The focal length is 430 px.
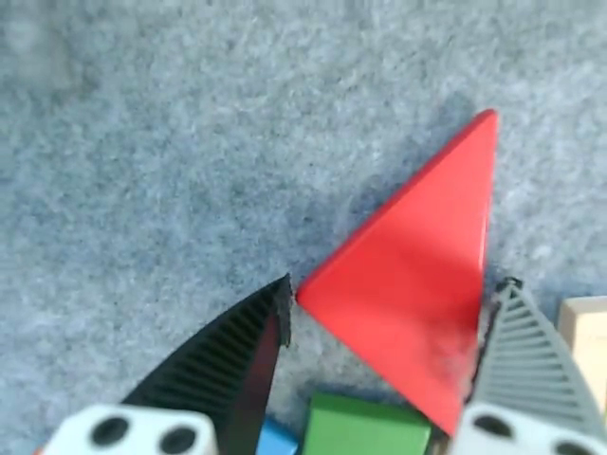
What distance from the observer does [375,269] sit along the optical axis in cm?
11.0

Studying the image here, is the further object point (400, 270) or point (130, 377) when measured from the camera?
point (130, 377)

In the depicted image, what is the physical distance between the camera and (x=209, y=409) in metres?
0.08

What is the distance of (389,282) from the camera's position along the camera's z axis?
0.11 metres

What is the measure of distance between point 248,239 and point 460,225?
2.18 inches

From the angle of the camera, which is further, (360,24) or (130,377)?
(130,377)

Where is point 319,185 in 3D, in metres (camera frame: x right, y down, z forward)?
(0.004, -0.011, 0.112)

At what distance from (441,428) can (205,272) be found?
0.278ft

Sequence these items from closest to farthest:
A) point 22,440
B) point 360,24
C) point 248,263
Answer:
1. point 360,24
2. point 248,263
3. point 22,440

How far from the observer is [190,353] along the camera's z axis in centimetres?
9.2

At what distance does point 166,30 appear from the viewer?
0.341 feet

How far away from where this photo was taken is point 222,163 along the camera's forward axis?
0.11m

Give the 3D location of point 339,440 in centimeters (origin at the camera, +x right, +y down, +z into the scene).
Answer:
(1.1, 6.2, 12.5)

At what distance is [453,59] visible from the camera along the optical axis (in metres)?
0.10

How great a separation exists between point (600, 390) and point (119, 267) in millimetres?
136

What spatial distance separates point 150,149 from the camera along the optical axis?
113mm

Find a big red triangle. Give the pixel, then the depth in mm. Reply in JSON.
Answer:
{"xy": [416, 284], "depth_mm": 110}

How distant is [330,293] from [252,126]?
0.156 ft
